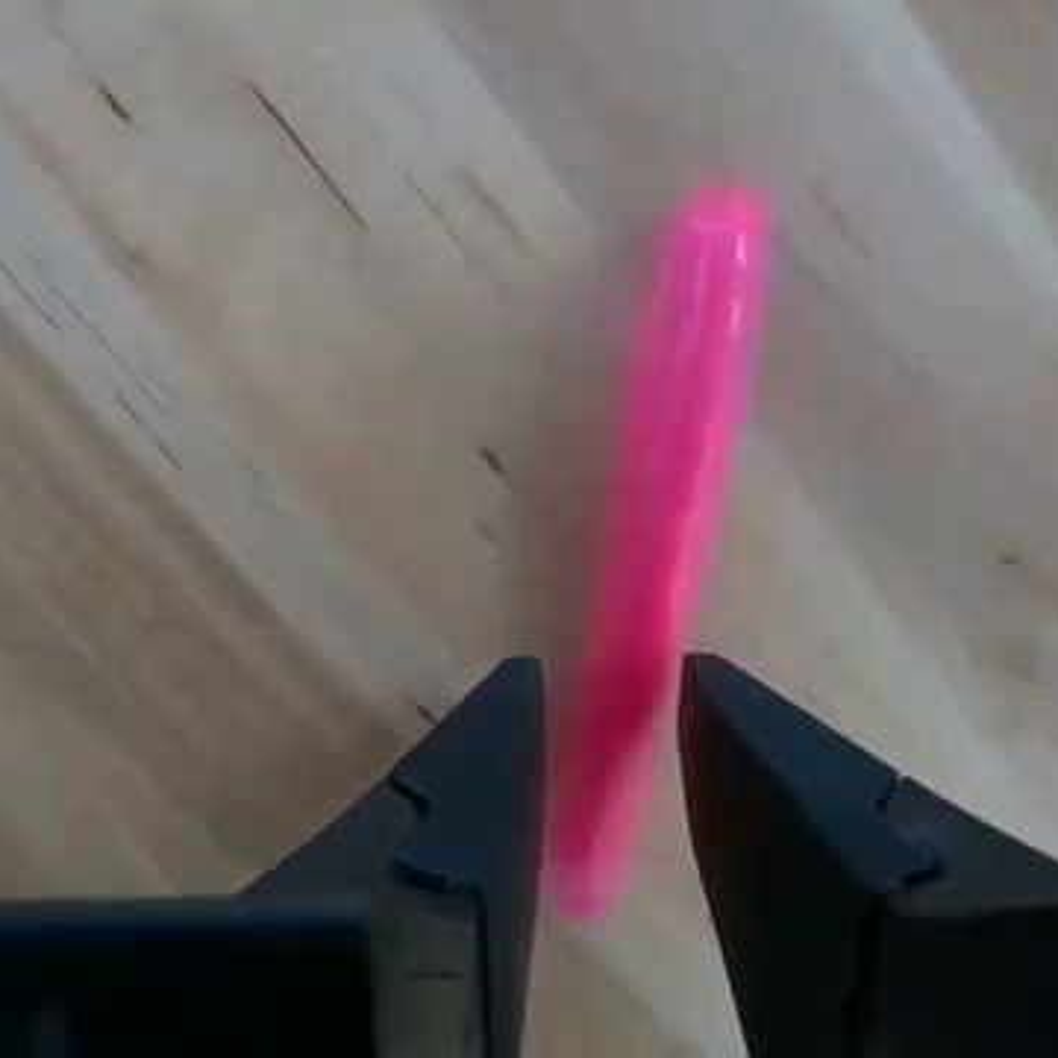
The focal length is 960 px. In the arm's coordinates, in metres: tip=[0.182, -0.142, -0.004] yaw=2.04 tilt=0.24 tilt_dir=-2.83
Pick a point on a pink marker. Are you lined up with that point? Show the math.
Pink marker: pixel (659, 474)
Where the gripper would land: (607, 675)
Error right in the picture ≈ 0.005 m
Error up in the picture ≈ 0.025 m
Picture right, in the arm's axes = (cos(yaw), sin(yaw)) = (cos(2.04), sin(2.04)) = (-0.452, 0.892)
Picture up, in the arm's axes = (-sin(yaw), cos(yaw)) = (-0.892, -0.452)
Move = error right · picture right + error up · picture up = 0.005 · (-0.452, 0.892) + 0.025 · (-0.892, -0.452) = (-0.025, -0.007) m
Goal = tip + move = (0.182, -0.142) + (-0.025, -0.007) = (0.157, -0.149) m
Distance to move = √((-0.025)² + (-0.007)²) = 0.026 m
Lined up (within 0.02 m)? 0.026 ≥ 0.02, so no
